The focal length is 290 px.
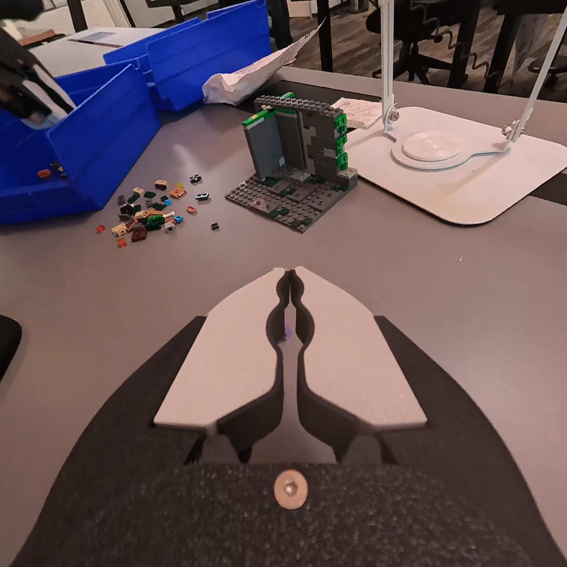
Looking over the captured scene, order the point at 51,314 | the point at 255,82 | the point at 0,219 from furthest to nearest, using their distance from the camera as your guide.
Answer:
the point at 255,82, the point at 0,219, the point at 51,314

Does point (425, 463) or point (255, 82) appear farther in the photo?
point (255, 82)

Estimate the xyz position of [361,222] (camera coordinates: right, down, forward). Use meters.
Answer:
(0.078, -0.061, 0.280)

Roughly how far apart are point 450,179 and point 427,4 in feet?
5.79

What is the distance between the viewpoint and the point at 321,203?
0.30 m

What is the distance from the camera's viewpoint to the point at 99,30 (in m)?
1.28

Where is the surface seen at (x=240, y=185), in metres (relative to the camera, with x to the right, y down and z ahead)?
(-0.053, -0.123, 0.363)

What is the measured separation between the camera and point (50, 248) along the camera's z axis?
0.36 meters

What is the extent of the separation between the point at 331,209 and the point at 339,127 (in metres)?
0.08

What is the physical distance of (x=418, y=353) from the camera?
0.264 feet

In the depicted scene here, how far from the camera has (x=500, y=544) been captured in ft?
0.14

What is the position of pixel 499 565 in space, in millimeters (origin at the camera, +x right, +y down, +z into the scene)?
(32, 41, 40)

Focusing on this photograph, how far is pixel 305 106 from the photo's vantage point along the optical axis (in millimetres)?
286

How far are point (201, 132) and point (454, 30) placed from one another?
317.6 centimetres

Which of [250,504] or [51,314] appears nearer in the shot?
[250,504]

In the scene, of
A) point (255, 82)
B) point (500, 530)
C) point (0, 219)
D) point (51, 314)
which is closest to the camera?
point (500, 530)

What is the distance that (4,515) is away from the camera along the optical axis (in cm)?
17.8

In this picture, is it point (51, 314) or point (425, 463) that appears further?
point (51, 314)

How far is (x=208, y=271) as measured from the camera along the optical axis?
0.28 metres

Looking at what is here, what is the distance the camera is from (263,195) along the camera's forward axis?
1.108ft

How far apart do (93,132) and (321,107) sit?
1.005 feet

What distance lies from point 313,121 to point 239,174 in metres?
0.13
